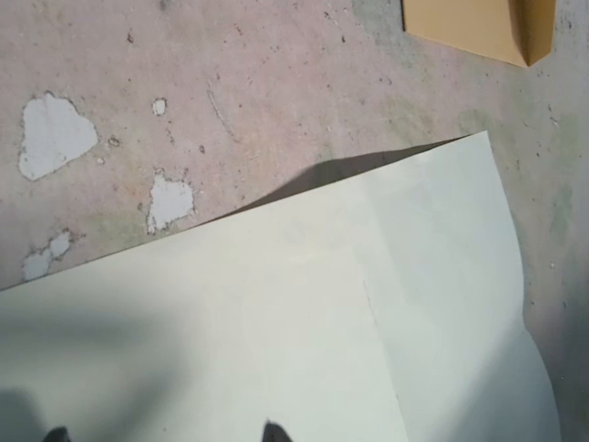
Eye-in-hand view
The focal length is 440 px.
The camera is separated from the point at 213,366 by 12.6 cm.
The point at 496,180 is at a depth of 25.2 cm.
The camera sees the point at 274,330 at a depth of 14.4 cm.
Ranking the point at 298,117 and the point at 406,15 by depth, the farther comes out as the point at 406,15.
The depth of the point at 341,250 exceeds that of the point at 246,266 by 3.1 cm.
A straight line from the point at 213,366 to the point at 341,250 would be 6.3 cm long.
